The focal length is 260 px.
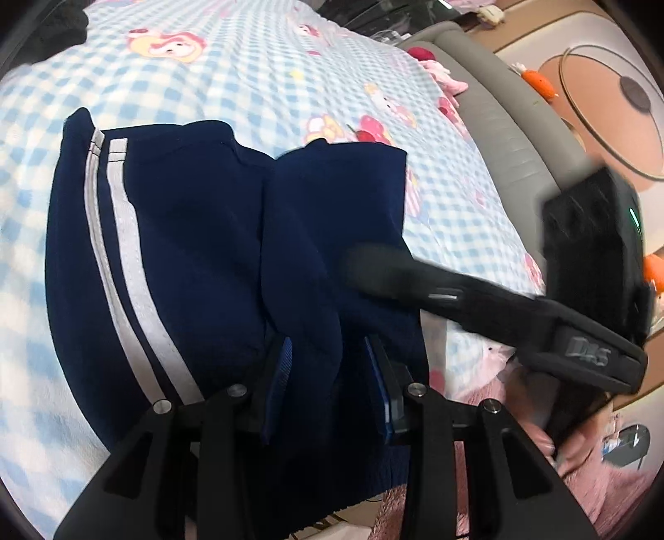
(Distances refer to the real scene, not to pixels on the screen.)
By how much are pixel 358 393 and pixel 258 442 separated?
7.2 cm

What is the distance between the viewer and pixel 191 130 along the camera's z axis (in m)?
0.121

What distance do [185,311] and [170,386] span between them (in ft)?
0.115

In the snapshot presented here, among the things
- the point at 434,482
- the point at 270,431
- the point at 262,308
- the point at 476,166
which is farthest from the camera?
the point at 476,166

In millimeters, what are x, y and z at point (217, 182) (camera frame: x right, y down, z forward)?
(-59, -52, 125)

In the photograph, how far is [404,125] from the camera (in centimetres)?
48.0

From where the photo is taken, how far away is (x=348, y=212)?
0.156 meters

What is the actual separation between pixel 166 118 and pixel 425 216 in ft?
1.061

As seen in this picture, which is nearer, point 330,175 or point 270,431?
point 270,431

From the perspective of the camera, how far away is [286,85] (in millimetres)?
252

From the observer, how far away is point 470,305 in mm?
73

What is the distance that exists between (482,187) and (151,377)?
76.5cm

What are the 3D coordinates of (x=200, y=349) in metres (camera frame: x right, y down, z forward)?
(-0.056, 0.033, 0.102)

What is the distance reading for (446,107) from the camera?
24.69 inches

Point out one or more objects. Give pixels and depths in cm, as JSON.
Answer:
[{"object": "blue checked bedspread", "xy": [248, 75], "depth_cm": 21.4}]

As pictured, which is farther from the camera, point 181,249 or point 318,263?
point 318,263

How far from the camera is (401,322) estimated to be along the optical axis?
5.64 inches

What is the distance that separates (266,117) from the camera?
20.6 cm
